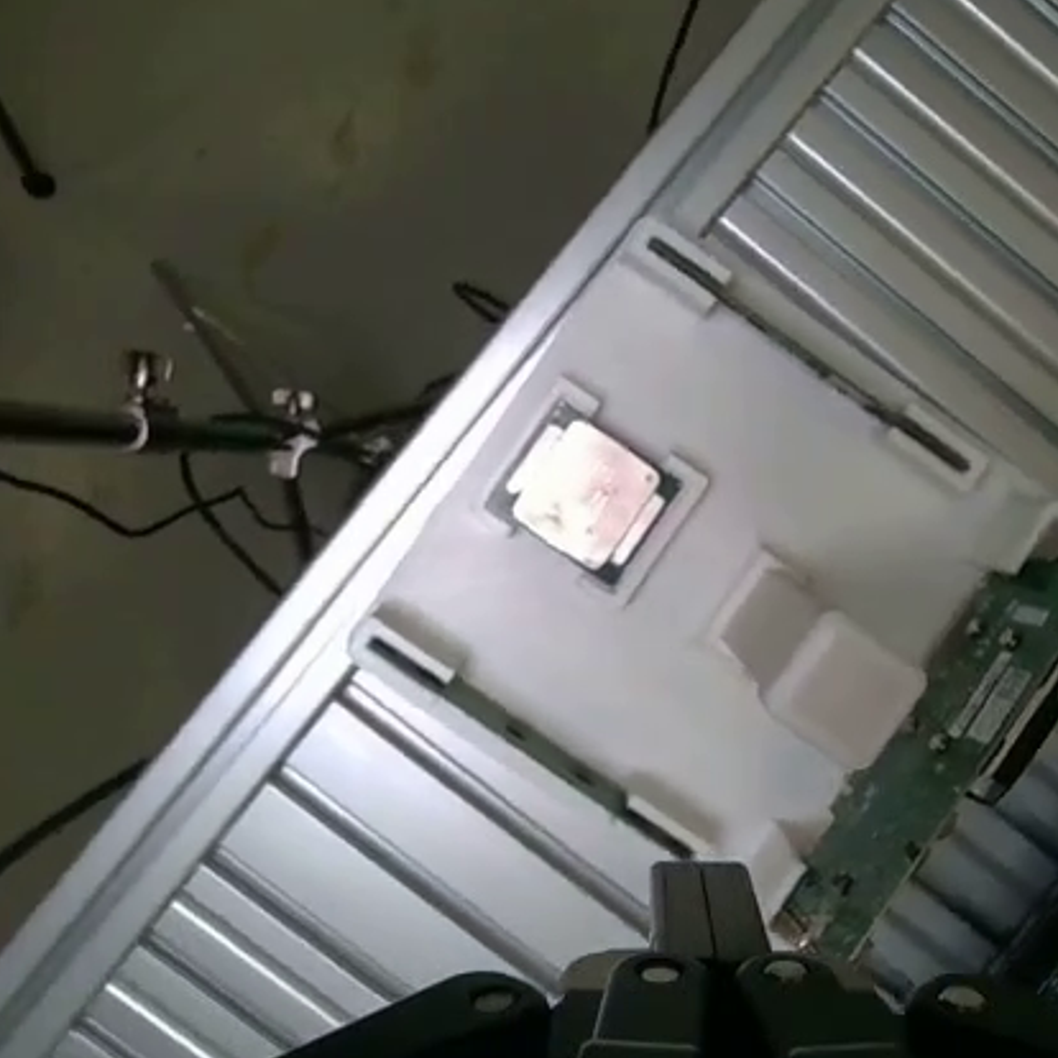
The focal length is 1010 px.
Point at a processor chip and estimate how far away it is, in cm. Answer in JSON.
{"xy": [583, 491], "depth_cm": 34.9}
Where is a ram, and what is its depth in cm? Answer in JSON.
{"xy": [898, 796], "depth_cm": 32.2}
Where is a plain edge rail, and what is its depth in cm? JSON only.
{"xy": [767, 75], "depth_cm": 36.9}
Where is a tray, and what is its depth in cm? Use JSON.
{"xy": [783, 507], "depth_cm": 36.4}
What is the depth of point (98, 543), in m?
1.201
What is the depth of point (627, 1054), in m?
0.089
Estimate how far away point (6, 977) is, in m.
0.369
